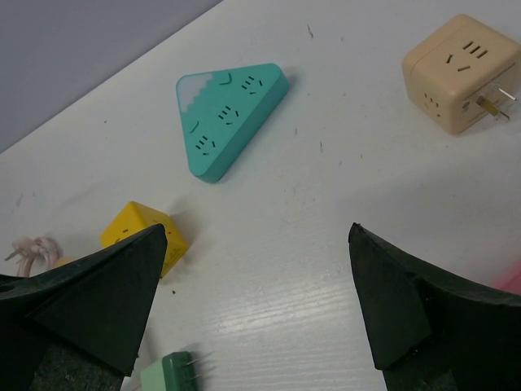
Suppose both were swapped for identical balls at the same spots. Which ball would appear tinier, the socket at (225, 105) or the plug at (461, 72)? the socket
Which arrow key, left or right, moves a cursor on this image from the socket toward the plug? right
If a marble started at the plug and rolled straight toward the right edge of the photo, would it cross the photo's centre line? no
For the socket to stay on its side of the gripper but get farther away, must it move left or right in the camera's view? left
